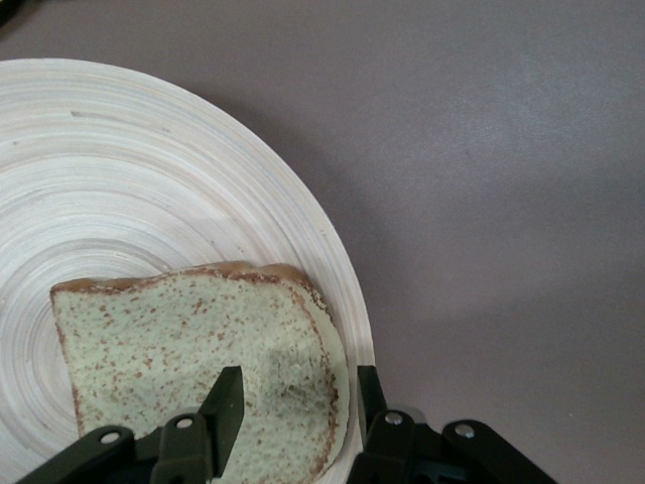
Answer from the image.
What's the z-distance of the surface at 154,162 from the camera? (Unit: centimetres) Return JSON.
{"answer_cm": 18.6}

How far would I have to move to get from the surface at 154,162 to the bread at 172,342 in a straight line? (Unit: centimetres) Return JSON.
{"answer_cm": 8.5}

depth of the bread at 172,342
(Unit: centimetres) Return JSON.
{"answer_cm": 16.7}

The surface at 58,221 from the surface at 400,417, distance? (Unit: centimetres) Return JSON.
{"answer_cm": 19.1}

What's the distance to the surface at 400,417 from the camera position? (Unit: centimetres) Return JSON.
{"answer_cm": 11.4}

From the camera's point of view, is the surface at 299,412 or the surface at 58,221 farther away? Return JSON.
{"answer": "surface at 58,221"}

